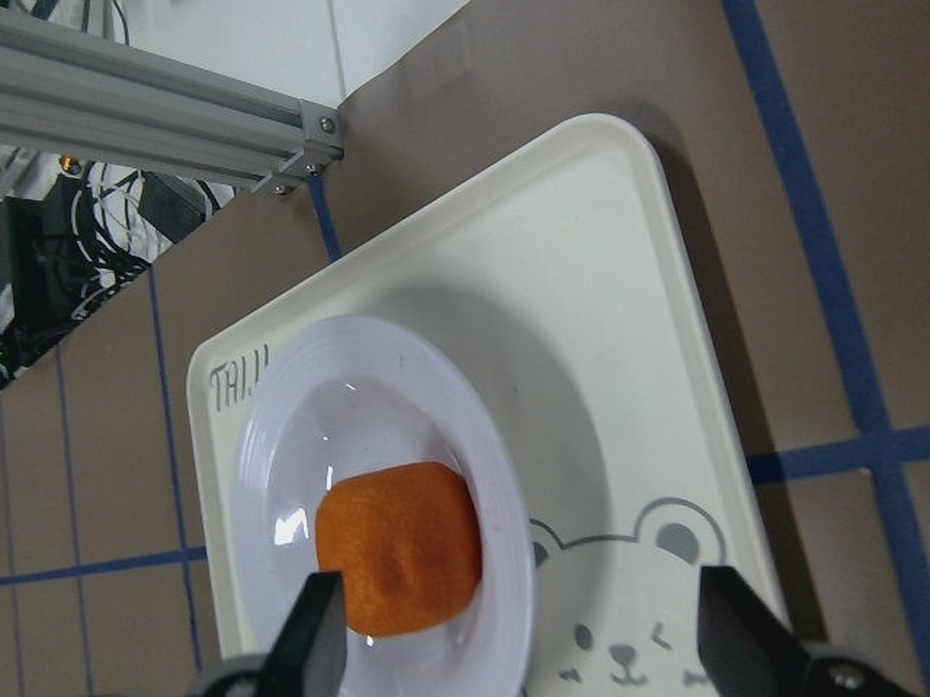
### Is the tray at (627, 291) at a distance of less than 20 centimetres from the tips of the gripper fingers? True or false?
true

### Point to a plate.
(284, 434)

